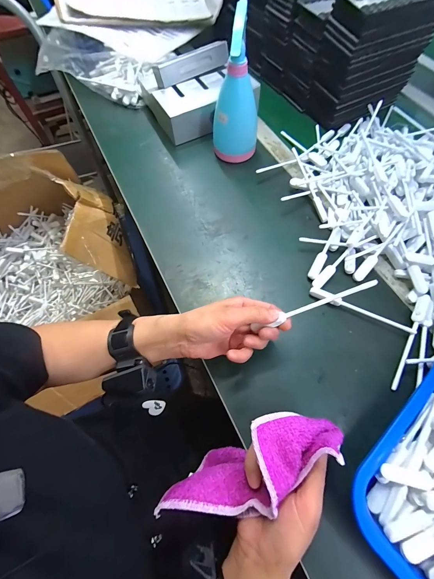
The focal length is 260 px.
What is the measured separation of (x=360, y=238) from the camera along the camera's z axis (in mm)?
403

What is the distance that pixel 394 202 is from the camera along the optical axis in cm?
39.7

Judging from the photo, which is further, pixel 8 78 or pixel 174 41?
pixel 8 78

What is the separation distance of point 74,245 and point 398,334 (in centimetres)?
58.1

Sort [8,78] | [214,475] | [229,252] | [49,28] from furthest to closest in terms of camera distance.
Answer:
[8,78] → [49,28] → [229,252] → [214,475]

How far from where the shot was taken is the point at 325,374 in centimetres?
34.2

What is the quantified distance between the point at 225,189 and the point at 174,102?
0.226 m

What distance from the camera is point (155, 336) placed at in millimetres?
311

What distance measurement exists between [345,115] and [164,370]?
83.9 centimetres

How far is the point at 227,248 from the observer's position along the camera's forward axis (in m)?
0.424

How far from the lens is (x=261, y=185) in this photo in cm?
47.9

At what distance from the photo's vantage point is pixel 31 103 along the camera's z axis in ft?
3.611

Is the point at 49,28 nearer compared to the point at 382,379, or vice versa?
the point at 382,379

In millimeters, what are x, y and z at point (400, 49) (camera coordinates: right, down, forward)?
(329, -430, 453)

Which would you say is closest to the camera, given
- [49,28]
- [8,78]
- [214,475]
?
[214,475]

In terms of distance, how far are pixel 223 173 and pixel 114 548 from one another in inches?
20.74

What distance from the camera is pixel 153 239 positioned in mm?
465

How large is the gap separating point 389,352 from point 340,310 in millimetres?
81

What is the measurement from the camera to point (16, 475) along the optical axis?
18.2cm

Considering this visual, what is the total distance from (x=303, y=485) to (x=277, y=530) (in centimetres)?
4.4

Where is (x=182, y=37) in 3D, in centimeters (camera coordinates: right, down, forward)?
(-8.0, -60.0, 61.6)

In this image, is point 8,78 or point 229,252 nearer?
point 229,252

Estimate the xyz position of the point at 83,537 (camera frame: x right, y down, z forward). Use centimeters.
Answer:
(-10.4, 19.4, 20.7)
